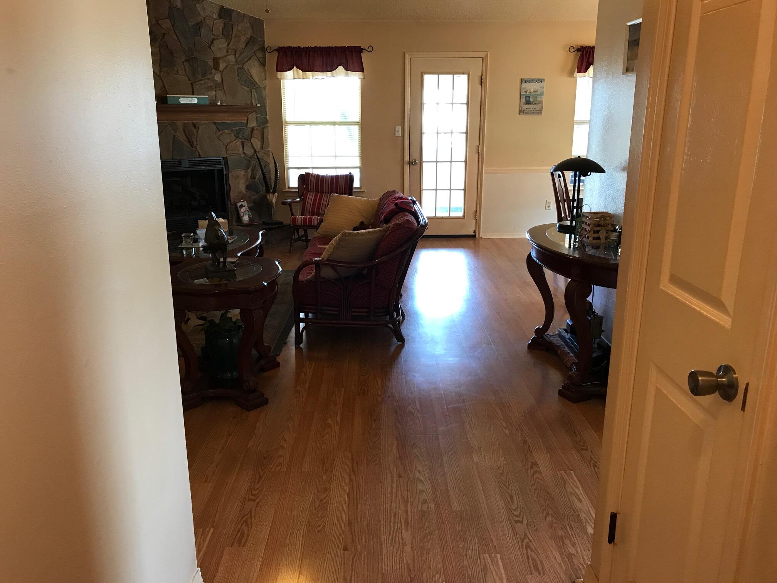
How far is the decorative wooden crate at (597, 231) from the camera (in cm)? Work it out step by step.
Edges: (577, 233), (618, 233)
Real size ≈ 22.3 cm
Apparent size = 618 - 577 = 41 px
Focal length ≈ 630 px
Depth = focal length · real size / apparent size = 630 · 22.3 / 41 = 342.7 cm
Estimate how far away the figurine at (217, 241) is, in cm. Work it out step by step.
Edges: (212, 212), (216, 277)
Real size ≈ 33.8 cm
Apparent size = √((216 - 212)² + (277 - 212)²) = 65 px
Depth = focal length · real size / apparent size = 630 · 33.8 / 65 = 327.6 cm
